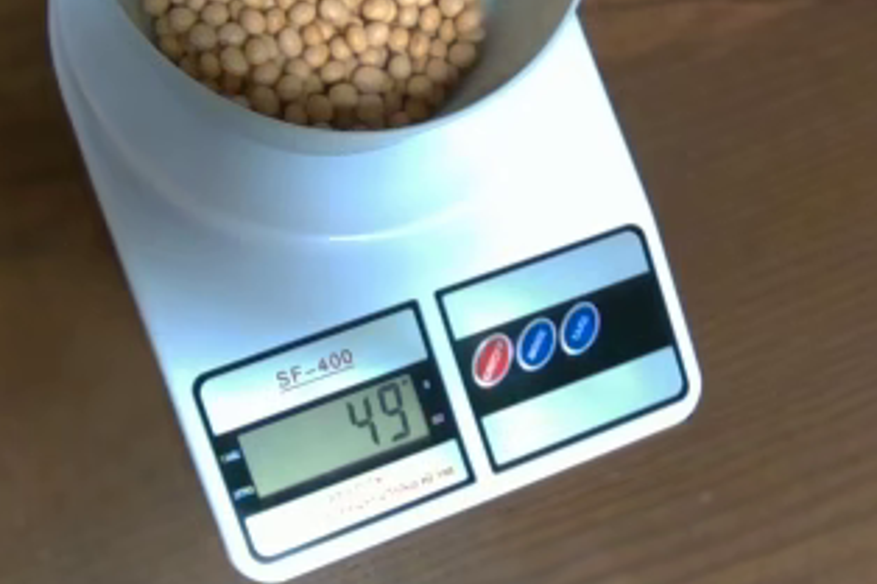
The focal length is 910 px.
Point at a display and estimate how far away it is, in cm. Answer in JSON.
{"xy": [364, 423], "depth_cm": 25.7}
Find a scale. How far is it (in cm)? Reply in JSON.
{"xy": [406, 294], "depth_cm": 25.8}
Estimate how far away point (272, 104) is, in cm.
22.6
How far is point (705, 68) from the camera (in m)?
0.30
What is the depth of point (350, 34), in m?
0.23
